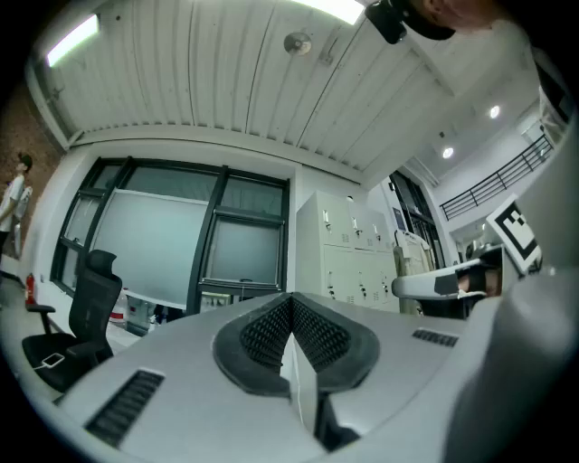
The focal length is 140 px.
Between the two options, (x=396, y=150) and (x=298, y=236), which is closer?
(x=298, y=236)

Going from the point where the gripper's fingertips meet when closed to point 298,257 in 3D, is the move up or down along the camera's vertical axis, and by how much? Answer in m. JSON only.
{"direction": "down", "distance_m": 0.197}

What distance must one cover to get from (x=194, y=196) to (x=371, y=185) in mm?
2780

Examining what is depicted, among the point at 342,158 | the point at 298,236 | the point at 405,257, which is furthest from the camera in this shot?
the point at 342,158

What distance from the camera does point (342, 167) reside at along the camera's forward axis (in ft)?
6.776

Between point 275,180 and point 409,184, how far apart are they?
6180 mm

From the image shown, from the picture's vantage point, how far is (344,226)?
3.343 feet

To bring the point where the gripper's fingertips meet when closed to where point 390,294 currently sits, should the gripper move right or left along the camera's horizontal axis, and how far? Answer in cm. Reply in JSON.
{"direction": "right", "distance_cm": 84.7}

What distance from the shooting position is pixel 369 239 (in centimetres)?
108.1

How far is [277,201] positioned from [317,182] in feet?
2.142

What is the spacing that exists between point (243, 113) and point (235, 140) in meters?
0.360

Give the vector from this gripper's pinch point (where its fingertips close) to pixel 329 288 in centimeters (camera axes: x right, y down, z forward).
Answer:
(23.3, 31.1, 67.0)

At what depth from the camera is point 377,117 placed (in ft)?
4.186

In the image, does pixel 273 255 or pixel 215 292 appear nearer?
pixel 215 292

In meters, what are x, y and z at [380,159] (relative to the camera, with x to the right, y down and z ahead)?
(1.446, -1.112, 1.829)

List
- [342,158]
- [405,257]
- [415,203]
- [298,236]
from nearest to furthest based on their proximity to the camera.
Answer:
[298,236]
[405,257]
[342,158]
[415,203]

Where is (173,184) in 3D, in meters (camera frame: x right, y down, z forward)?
(-1.627, -0.621, 1.506)

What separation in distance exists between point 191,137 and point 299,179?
154.5 centimetres

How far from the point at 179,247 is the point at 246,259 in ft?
2.480

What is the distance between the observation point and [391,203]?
7.942 feet

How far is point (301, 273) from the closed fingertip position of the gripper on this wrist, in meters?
0.985

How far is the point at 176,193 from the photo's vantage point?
4.875 ft

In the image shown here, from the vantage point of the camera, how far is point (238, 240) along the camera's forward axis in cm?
151.0

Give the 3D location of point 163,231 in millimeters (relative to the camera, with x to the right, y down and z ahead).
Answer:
(-1434, 28, 1215)

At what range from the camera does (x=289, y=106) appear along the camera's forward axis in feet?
4.216

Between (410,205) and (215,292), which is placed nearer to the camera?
(215,292)

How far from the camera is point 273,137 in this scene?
5.557 ft
